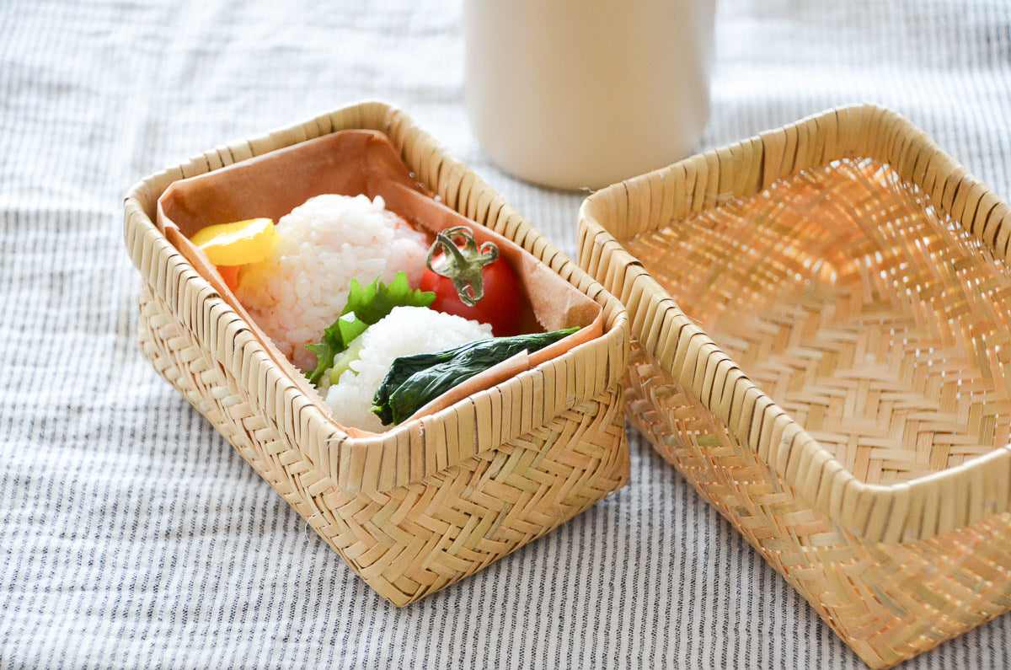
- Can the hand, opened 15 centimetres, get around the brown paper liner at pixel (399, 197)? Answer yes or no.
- yes
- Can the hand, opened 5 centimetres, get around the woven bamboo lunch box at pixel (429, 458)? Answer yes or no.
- no
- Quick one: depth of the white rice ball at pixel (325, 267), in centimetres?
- 60.1 centimetres
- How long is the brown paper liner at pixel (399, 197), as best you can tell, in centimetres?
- 18.2 centimetres
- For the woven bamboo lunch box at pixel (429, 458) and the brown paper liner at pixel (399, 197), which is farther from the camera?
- the brown paper liner
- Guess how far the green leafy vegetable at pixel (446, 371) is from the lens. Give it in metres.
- 0.537 metres
